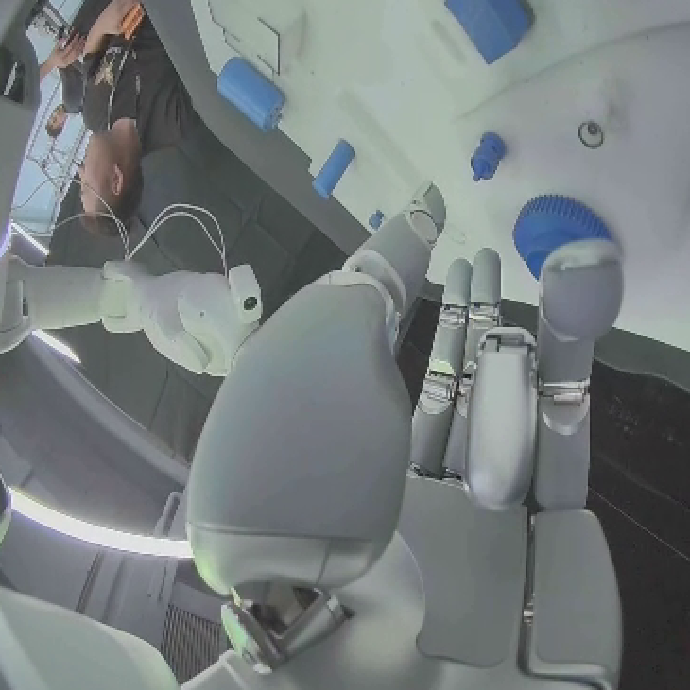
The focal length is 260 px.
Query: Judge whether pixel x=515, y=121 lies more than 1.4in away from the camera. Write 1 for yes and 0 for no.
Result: 1
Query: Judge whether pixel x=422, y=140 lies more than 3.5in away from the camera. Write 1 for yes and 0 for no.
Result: 1
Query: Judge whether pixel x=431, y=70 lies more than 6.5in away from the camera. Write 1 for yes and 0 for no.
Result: 0
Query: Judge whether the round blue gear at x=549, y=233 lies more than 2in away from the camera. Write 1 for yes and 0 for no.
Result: 1
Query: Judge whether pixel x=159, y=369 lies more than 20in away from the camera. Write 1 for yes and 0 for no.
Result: 1
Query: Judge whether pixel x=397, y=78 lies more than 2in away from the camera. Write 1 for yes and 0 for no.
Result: 1
